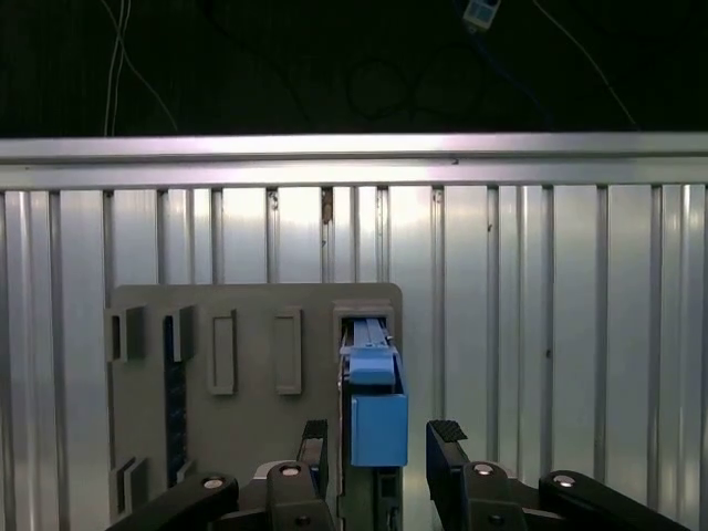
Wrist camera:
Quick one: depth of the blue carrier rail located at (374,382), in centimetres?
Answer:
15.6 centimeters.
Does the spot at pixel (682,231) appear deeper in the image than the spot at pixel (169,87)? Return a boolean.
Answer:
False
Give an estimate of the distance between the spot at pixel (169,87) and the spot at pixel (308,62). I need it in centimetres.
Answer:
36.6 centimeters.
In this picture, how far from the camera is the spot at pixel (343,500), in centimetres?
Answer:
16.5 centimeters.
